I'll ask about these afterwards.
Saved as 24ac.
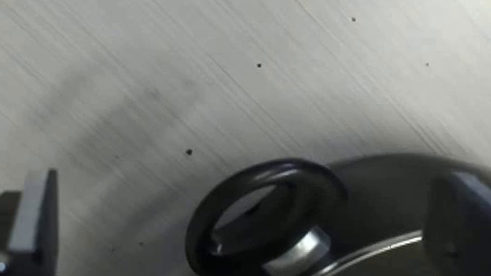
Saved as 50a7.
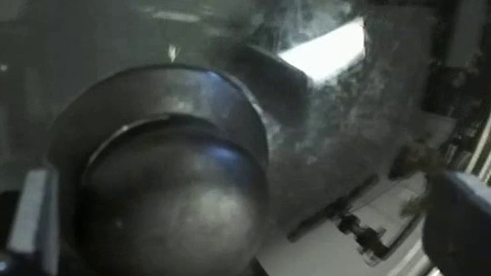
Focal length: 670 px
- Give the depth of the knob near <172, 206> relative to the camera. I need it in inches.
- 5.9 in
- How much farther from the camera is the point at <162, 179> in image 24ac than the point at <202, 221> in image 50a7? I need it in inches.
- 10.7 in
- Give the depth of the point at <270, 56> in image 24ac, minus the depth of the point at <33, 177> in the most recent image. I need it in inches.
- 10.2 in
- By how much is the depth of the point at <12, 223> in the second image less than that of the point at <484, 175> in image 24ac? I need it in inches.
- 11.2 in
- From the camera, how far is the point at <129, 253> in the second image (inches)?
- 5.9 in
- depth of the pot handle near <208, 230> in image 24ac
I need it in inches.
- 12.6 in
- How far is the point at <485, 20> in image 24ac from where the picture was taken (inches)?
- 16.5 in
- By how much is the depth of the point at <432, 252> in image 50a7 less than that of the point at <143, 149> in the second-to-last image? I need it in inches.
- 9.5 in
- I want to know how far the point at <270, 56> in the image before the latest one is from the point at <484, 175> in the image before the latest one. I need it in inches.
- 5.3 in
